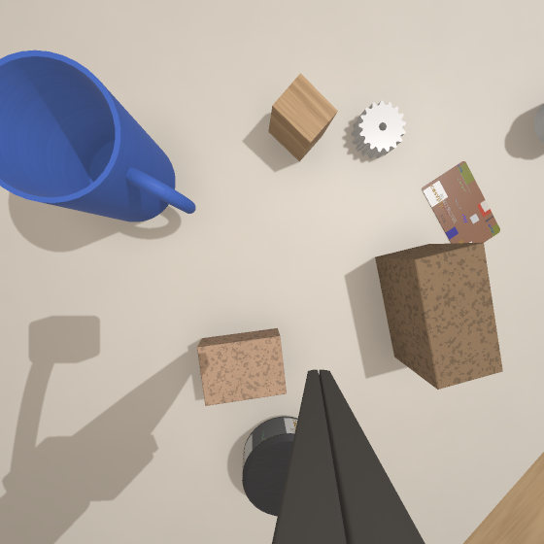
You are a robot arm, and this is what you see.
Operator question: how far should I jog the arm left/right and up/down to center on the card @ 460,206, in centimetres? Round it. 17 centimetres right, then 4 centimetres up.
Operator question: how far should I jog the arm left/right and up/down to center on the block @ 300,118, in centimetres? Round it. 0 centimetres left, then 12 centimetres up.
Operator question: how far should I jog the arm left/right and up/down to center on the can @ 267,462, in centimetres? Round it. 3 centimetres left, then 17 centimetres down.
Operator question: how far should I jog the arm left/right and up/down to center on the gear @ 378,129, in centimetres? Round it. 7 centimetres right, then 11 centimetres up.
Operator question: how far should I jog the arm left/right and up/down to center on the mug @ 78,143, in centimetres? Round it. 18 centimetres left, then 10 centimetres up.
Operator question: how far should I jog the arm left/right and up/down to center on the point at 332,138, in centimetres? Round it. 3 centimetres right, then 10 centimetres up.
What side-to-side motion aligns the claw with the box @ 241,366, in centimetres? Round it. 5 centimetres left.
